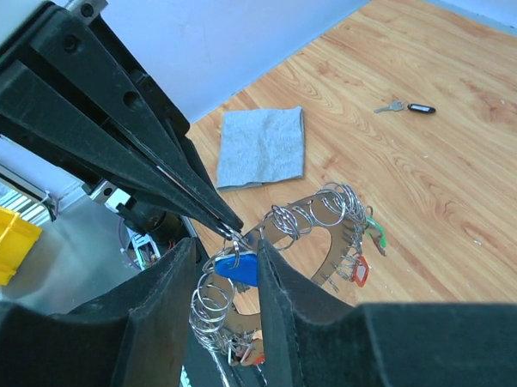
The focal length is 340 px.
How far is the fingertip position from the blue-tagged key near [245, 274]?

3.1 cm

